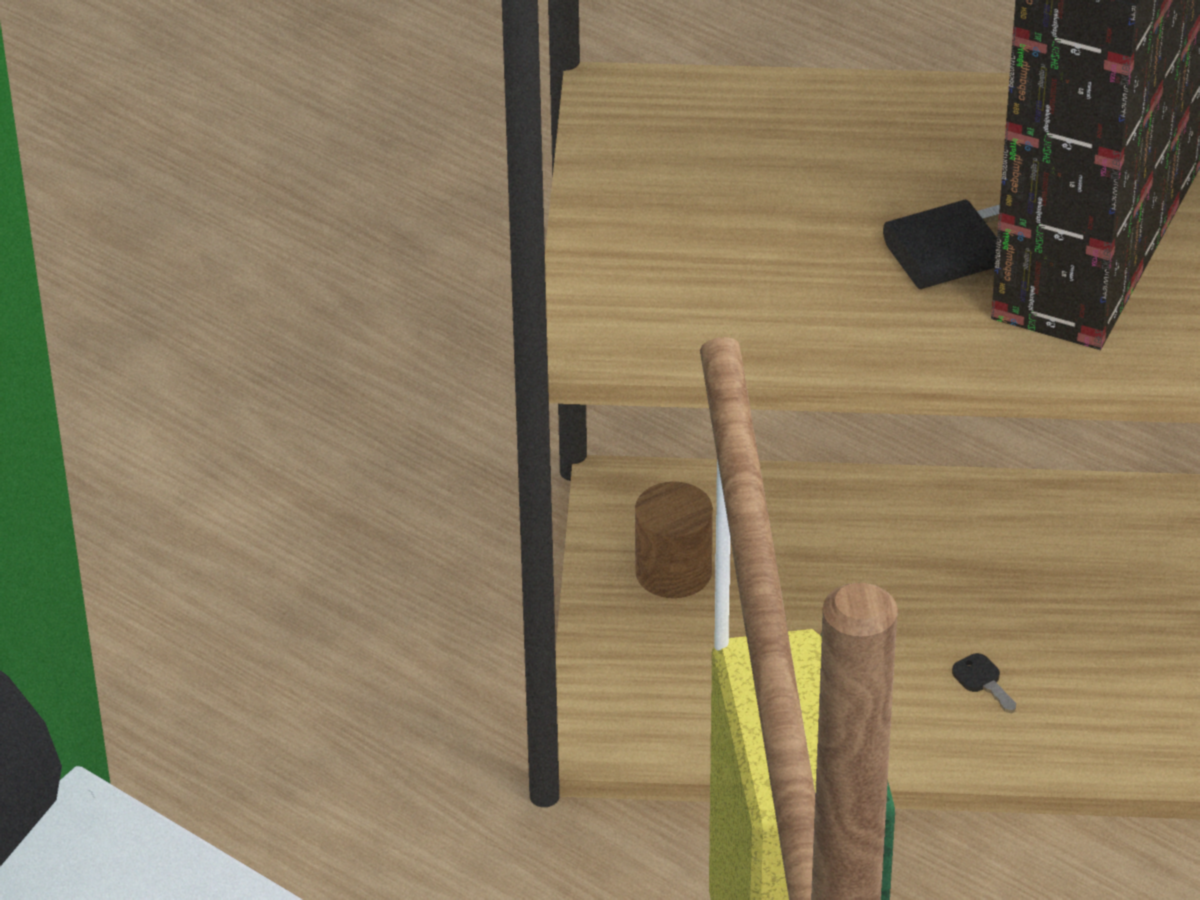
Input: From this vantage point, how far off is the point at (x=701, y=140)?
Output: ~2.06 m
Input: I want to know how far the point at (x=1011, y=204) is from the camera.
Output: ~1.90 m
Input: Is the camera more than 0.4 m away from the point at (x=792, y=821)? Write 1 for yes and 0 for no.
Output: 1
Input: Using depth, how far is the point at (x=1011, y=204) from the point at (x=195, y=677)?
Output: ~0.57 m
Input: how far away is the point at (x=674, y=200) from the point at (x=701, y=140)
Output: ~0.05 m
